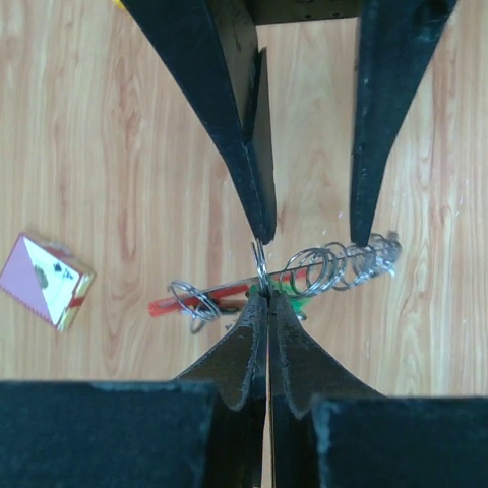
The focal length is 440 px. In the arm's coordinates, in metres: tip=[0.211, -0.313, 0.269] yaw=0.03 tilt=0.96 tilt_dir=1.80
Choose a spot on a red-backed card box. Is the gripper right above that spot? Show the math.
Red-backed card box: pixel (45, 277)
Where the gripper would land: (347, 280)
Error right in the image ≈ -0.303 m
Error up in the image ≈ -0.001 m
Image right, in the arm's axes = (cos(yaw), sin(yaw)) = (cos(0.03), sin(0.03)) = (1.000, 0.030)
Image up, in the arm's axes = (-sin(yaw), cos(yaw)) = (-0.030, 1.000)
Move = error right · image right + error up · image up = -0.303 · (1.000, 0.030) + (-0.001) · (-0.030, 1.000) = (-0.303, -0.010) m
Goal = tip + move = (0.211, -0.313) + (-0.303, -0.010) = (-0.092, -0.323) m
Length of the move = √((-0.303)² + (-0.010)²) = 0.303 m
Lined up (within 0.02 m)? 0.303 ≥ 0.02, so no
